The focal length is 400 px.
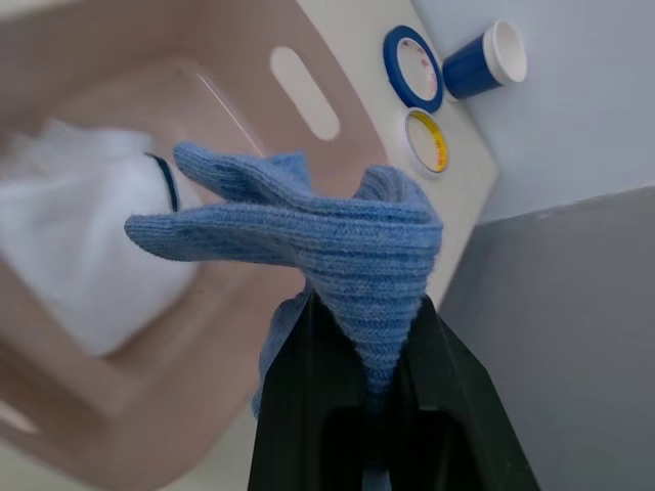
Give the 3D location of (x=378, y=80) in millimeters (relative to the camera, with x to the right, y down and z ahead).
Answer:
(61, -197, 483)

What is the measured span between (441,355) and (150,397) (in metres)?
0.206

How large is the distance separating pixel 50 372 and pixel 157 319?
0.055 metres

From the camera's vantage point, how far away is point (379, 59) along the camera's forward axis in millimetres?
493

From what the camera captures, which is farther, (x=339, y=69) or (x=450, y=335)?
(x=339, y=69)

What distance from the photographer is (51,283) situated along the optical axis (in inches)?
7.13

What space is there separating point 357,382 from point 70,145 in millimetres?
216

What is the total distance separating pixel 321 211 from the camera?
63mm

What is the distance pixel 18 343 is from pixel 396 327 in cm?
19.8

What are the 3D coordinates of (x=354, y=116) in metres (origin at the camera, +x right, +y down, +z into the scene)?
(0.020, -0.091, 0.288)

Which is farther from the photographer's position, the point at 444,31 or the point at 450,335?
the point at 444,31

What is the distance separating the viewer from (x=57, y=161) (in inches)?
7.73

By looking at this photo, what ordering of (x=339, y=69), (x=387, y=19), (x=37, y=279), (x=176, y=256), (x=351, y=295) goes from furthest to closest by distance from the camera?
1. (x=387, y=19)
2. (x=339, y=69)
3. (x=37, y=279)
4. (x=176, y=256)
5. (x=351, y=295)

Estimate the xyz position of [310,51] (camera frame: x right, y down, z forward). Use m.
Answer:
(-0.011, -0.127, 0.265)

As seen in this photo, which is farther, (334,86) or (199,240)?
(334,86)

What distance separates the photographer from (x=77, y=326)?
19.3 centimetres

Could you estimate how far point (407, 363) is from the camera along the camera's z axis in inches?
2.40

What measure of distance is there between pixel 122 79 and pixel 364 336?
26.3cm

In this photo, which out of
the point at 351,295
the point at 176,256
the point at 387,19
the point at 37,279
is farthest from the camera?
the point at 387,19

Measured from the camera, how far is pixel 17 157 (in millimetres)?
191

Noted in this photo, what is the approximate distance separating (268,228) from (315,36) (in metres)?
0.232

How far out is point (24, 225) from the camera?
0.567 ft

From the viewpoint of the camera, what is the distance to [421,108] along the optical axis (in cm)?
52.2
